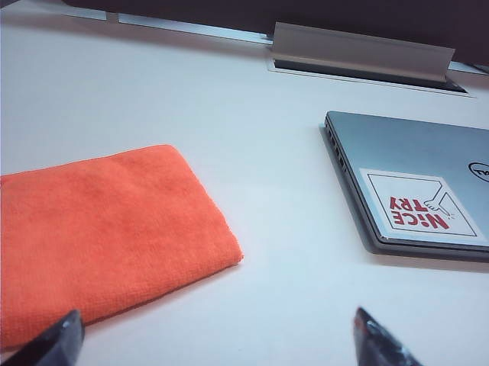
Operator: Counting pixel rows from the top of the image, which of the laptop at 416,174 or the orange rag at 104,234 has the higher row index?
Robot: the orange rag
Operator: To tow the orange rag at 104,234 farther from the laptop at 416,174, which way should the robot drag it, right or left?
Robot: left
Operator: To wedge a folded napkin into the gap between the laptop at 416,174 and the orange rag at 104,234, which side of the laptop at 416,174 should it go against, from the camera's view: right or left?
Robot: left
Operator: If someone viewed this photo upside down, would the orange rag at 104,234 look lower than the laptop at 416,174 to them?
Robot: no
